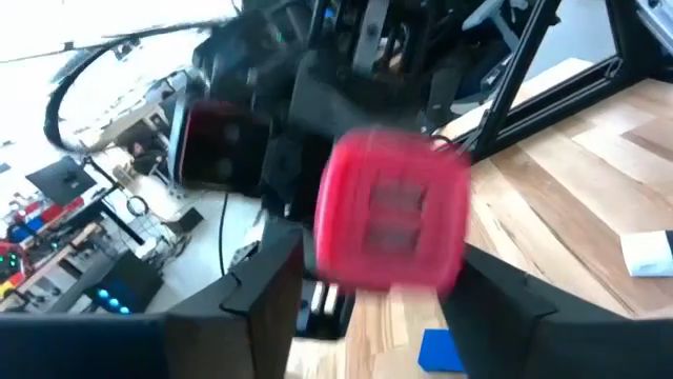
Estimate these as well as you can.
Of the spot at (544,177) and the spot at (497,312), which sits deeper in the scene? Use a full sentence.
Out of the spot at (544,177) and the spot at (497,312), the one further from the camera is the spot at (544,177).
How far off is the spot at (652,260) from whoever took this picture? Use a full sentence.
From the viewpoint of this photo, the spot at (652,260) is 25.9 centimeters away.
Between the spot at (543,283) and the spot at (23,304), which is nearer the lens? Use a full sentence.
Of the spot at (23,304) and the spot at (543,283), the lower depth value goes to the spot at (543,283).
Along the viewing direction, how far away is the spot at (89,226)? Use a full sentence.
The distance between the lens and the spot at (89,226) is 337.9 centimeters.
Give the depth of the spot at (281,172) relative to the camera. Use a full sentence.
Seen from the camera, the spot at (281,172) lies at a depth of 16.9 centimeters.
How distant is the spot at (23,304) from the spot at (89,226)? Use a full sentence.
The spot at (23,304) lies at a distance from the spot at (89,226) of about 97.4 centimeters.
